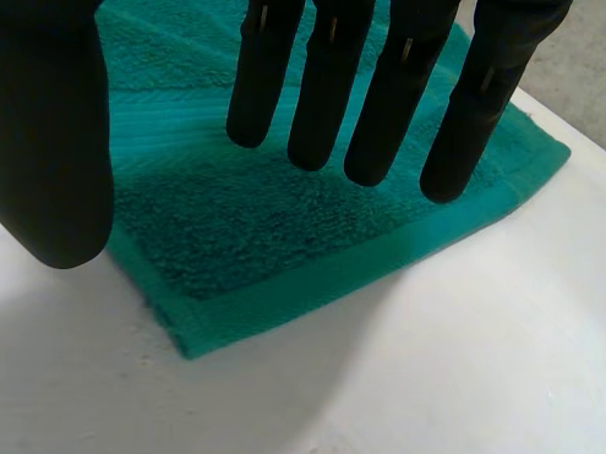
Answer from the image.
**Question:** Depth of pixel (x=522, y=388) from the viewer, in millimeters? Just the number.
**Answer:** 162

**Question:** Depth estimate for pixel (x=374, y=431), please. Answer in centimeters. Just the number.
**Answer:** 12.1

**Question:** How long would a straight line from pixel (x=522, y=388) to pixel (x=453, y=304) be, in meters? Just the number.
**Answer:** 0.035

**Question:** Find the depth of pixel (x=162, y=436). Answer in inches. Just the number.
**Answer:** 3.7

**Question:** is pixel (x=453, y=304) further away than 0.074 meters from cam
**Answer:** Yes.

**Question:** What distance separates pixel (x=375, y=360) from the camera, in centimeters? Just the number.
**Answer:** 13.8

